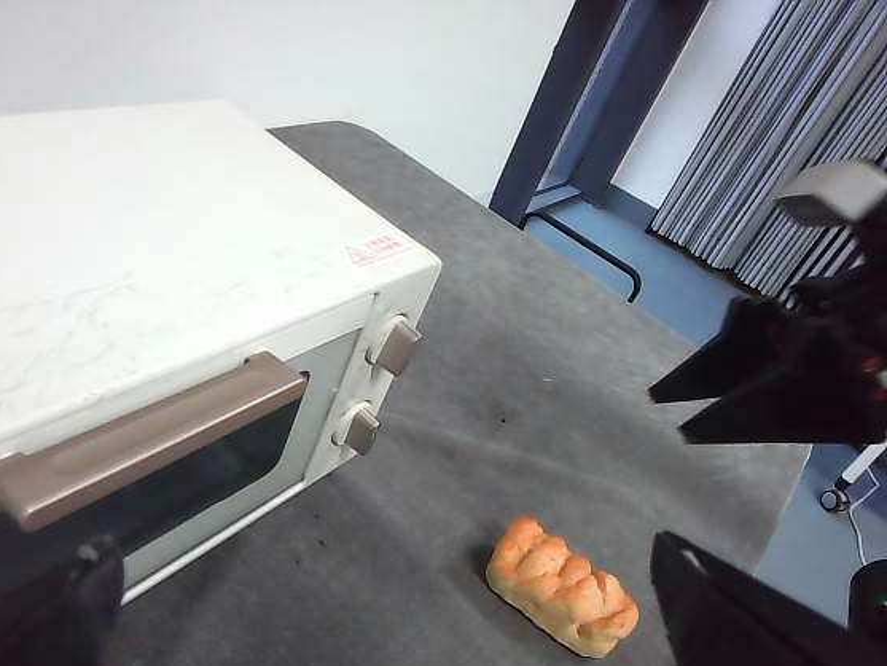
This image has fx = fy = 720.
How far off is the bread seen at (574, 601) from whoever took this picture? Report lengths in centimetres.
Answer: Roughly 48.8cm.
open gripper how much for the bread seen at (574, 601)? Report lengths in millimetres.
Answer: Roughly 57mm.
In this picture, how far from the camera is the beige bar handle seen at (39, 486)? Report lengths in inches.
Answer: Roughly 9.6in.
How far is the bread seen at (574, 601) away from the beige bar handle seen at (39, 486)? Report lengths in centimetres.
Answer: Roughly 36.2cm.
